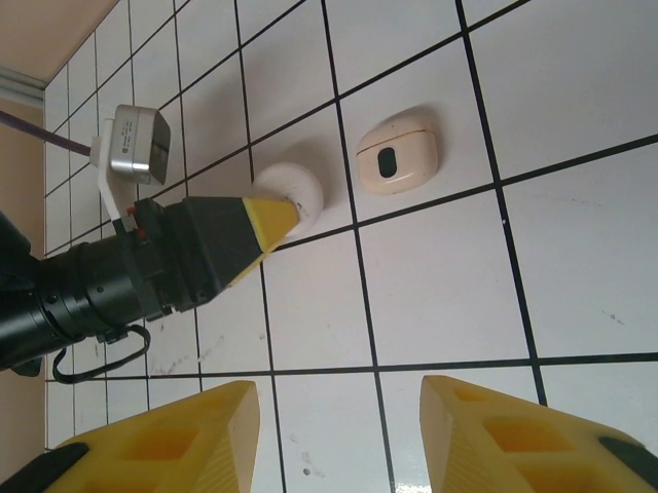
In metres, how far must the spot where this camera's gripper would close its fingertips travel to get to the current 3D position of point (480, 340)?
0.17

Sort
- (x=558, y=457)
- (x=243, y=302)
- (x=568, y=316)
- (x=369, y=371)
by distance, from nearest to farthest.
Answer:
(x=558, y=457), (x=568, y=316), (x=369, y=371), (x=243, y=302)

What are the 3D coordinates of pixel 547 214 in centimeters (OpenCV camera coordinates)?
(11.7, -2.0, 21.6)

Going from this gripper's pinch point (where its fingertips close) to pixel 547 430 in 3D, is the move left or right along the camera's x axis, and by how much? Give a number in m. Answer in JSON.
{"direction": "right", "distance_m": 0.034}

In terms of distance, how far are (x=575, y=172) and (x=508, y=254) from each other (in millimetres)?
54

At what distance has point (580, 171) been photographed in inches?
8.20

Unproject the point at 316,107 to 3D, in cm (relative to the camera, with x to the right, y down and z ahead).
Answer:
(-1.0, -11.4, 32.1)

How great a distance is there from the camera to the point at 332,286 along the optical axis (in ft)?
0.99

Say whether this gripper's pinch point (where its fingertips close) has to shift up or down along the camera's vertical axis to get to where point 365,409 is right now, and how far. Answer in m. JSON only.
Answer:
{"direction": "down", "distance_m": 0.074}

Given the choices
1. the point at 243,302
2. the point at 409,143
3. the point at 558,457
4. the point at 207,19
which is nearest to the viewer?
the point at 558,457

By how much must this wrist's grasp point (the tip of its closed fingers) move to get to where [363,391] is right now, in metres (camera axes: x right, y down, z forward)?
(0.022, 0.063, 0.186)

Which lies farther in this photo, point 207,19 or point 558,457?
point 207,19

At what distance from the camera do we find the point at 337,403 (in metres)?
0.29

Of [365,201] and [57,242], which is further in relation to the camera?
[57,242]

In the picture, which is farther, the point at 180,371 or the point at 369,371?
the point at 180,371

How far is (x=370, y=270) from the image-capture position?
0.923ft

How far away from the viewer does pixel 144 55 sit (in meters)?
0.50

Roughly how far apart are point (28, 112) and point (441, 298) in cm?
85.9

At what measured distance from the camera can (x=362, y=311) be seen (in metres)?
0.28

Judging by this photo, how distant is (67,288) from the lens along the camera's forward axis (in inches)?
8.98

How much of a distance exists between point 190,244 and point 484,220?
0.17m

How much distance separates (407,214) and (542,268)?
87 mm

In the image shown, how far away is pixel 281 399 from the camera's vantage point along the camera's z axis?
32.5cm

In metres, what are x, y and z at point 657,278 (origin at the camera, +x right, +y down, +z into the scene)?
(0.153, 0.013, 0.187)

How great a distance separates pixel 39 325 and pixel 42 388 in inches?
20.96

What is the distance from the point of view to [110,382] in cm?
50.1

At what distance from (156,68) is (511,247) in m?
0.45
